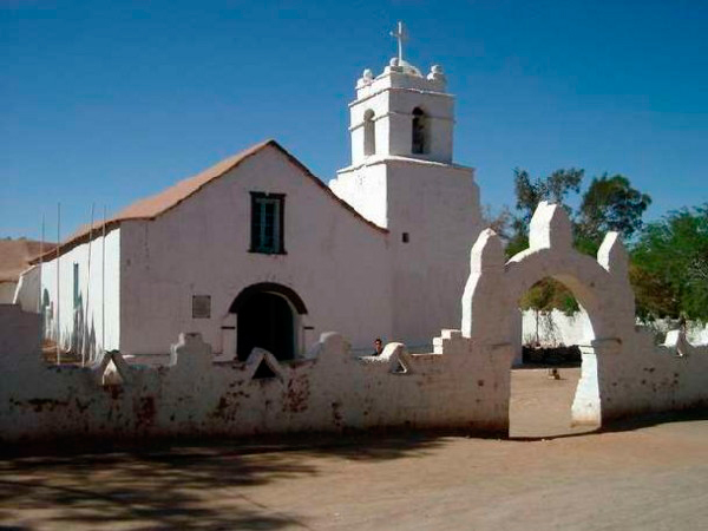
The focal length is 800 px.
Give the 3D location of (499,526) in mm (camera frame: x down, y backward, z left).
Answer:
(2260, -6879, -1260)

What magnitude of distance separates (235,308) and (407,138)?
7485mm

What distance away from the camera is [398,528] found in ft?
22.3

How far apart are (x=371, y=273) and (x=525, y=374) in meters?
6.06

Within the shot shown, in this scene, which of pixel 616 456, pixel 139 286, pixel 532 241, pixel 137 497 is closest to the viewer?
pixel 137 497

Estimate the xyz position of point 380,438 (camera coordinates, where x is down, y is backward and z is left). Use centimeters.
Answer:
(250, -1152, -38)

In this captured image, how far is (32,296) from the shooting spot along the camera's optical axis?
100ft

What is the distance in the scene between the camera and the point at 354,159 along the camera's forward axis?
24219 millimetres

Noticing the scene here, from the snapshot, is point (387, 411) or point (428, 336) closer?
point (387, 411)

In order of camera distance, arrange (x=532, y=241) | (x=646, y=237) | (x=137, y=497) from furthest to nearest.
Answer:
(x=646, y=237)
(x=532, y=241)
(x=137, y=497)

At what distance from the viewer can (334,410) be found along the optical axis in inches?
442

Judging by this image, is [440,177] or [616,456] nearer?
[616,456]

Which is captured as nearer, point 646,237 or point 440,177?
point 440,177

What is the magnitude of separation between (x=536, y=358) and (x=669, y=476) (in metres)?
19.0

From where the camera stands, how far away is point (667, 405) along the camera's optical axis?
1513 cm

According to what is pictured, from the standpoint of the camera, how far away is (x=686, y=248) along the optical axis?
26031 millimetres

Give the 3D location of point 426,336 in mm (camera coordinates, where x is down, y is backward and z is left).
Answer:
(2018, -22484, -2051)

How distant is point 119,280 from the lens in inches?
713

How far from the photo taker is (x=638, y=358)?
14.6 metres

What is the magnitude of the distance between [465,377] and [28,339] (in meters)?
6.44

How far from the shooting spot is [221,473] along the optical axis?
8.73 meters

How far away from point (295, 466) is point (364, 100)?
630 inches

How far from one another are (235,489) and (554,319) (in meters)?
26.6
